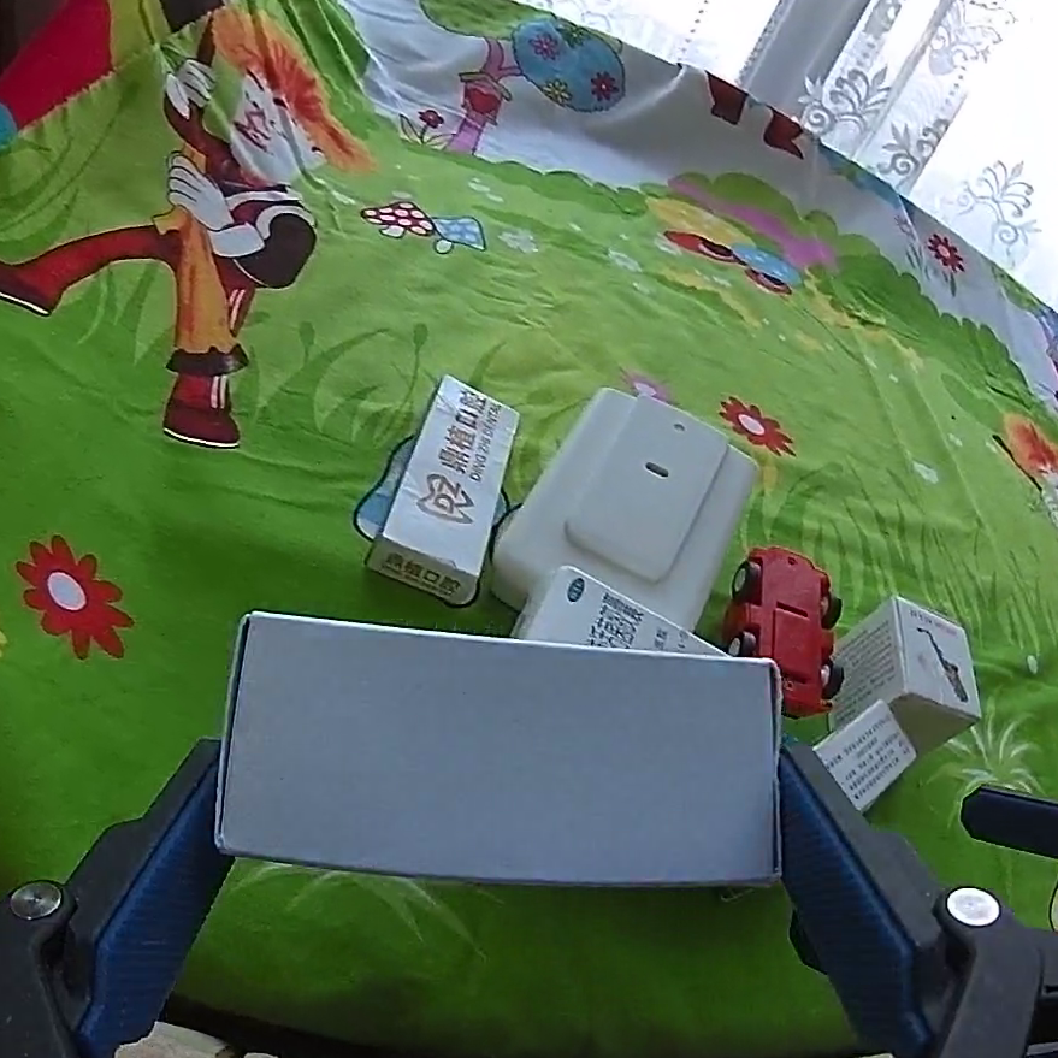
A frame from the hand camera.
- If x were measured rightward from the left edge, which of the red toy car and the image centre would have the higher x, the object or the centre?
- the object
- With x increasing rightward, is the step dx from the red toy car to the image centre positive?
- no
